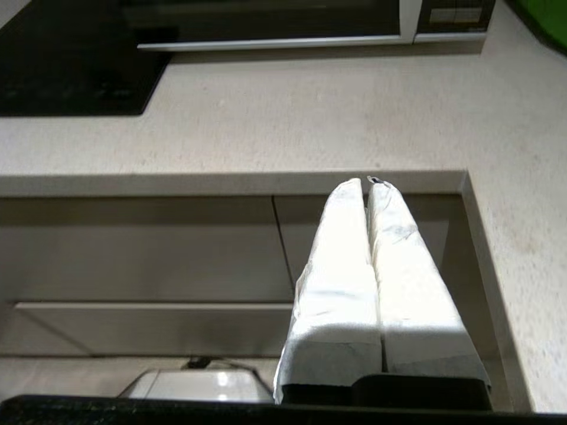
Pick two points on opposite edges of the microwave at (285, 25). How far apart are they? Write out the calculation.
True size ≈ 47.2 cm
Edge pixels: (129, 25), (487, 25)
Size in the image = 487 - 129 = 358 px
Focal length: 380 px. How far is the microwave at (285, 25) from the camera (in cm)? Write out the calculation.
Distance from the camera = focal length · true size / size in the image = 380 · 47.2 / 358 = 50.1 cm
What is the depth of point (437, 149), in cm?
43.0
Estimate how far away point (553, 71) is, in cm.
50.8
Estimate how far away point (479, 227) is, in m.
0.375
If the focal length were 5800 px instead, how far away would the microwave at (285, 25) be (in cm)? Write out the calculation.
Distance from the camera = focal length · true size / size in the image = 5800 · 47.2 / 358 = 764.7 cm
